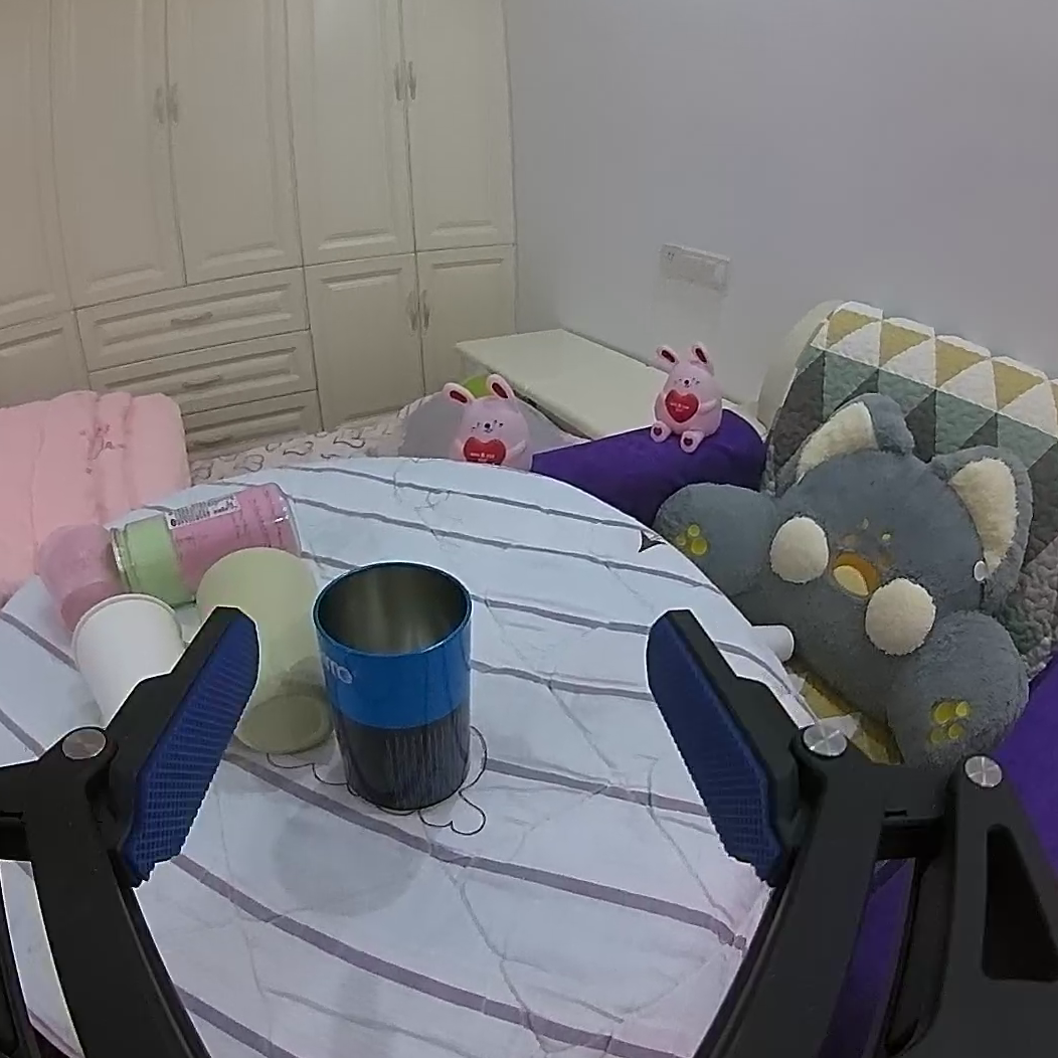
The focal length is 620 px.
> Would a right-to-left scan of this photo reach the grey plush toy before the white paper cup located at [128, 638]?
yes
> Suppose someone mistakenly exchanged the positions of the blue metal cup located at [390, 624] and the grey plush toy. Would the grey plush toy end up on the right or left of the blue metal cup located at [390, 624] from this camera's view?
left
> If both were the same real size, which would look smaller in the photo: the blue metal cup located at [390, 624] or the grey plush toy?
the grey plush toy
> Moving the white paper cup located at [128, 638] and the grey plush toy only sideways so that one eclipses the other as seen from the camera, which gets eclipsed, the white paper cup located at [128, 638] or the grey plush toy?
the grey plush toy
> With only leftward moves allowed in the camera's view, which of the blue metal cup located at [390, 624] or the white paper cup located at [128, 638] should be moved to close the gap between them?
the blue metal cup
